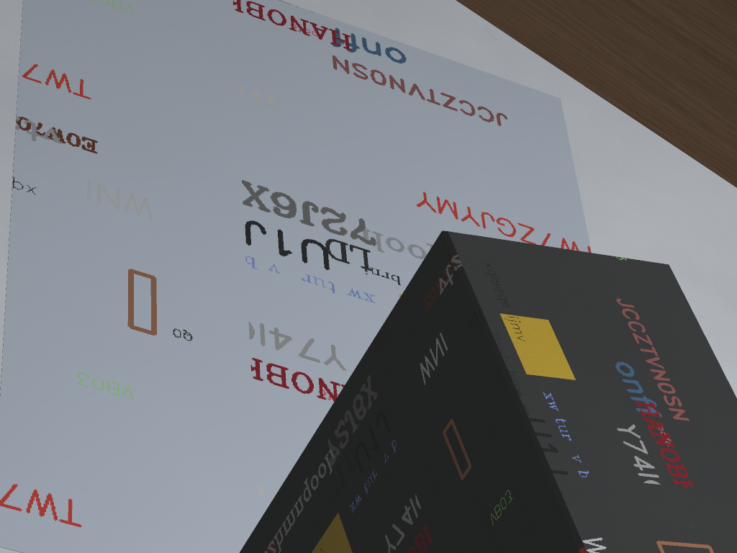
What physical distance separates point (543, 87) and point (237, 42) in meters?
0.13

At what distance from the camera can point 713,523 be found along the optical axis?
1.738ft

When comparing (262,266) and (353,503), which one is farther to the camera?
(262,266)

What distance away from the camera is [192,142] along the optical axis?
0.83 metres

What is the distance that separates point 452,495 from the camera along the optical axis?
54.8cm

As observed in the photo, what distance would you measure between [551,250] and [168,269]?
0.23m

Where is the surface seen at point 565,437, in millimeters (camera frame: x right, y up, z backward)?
(41, -33, -529)

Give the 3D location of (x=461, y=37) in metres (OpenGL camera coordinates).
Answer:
(0.035, 0.089, -0.957)

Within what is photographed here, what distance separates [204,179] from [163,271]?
0.174 feet

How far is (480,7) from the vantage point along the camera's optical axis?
101.13 inches

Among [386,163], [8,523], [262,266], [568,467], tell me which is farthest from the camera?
[386,163]

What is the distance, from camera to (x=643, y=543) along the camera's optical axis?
1.688ft

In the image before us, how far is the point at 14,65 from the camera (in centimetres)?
81.9

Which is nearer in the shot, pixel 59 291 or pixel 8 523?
pixel 8 523

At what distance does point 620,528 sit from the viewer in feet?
1.69

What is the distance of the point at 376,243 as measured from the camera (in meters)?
0.84

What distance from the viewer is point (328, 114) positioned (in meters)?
0.88

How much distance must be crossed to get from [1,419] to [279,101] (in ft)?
0.69

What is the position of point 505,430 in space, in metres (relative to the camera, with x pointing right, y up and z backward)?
(0.028, -0.032, -0.533)

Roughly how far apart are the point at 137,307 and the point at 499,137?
0.20 m

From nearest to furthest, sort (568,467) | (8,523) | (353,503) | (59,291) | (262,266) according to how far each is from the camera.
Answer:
1. (568,467)
2. (353,503)
3. (8,523)
4. (59,291)
5. (262,266)

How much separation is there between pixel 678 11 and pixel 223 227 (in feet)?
6.57
